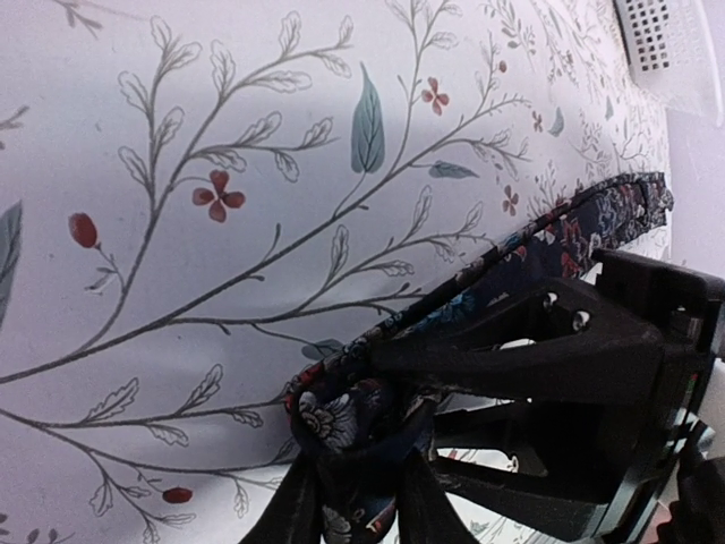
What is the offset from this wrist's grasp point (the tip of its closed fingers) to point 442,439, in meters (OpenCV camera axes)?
(0.029, 0.010, 0.033)

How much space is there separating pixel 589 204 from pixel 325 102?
0.611ft

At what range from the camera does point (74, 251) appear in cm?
6.8

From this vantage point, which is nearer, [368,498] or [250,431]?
[368,498]

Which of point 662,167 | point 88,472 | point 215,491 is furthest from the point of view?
point 662,167

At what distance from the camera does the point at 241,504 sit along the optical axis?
0.096 m

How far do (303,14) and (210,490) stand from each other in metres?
0.137

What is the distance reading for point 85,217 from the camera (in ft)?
0.225

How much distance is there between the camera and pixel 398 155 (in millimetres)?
121

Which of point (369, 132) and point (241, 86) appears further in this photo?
point (369, 132)

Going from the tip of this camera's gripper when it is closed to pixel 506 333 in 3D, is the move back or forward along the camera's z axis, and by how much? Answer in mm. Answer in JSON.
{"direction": "forward", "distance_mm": 32}

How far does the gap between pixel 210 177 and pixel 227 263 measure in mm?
21

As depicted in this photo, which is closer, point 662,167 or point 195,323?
point 195,323

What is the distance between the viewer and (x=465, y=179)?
143 mm

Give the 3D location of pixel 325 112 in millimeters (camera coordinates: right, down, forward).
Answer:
(-9, -43, 103)

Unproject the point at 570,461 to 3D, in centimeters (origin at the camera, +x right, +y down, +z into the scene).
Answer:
(7.2, 6.6, 10.7)

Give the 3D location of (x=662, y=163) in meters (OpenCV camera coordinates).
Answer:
(0.475, -0.161, 0.463)

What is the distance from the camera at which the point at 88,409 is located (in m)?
0.070

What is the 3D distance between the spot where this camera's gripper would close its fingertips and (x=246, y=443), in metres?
0.032

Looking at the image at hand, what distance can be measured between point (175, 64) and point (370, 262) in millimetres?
79

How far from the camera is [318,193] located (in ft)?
0.343

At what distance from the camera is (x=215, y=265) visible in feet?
0.290

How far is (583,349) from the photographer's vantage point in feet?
0.275

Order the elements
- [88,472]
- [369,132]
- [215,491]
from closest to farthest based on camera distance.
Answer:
[88,472]
[215,491]
[369,132]

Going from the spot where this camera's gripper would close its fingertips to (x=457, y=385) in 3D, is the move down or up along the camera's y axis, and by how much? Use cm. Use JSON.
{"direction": "up", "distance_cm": 2.1}

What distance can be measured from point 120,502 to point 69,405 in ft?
0.100

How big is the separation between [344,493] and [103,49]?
4.45 inches
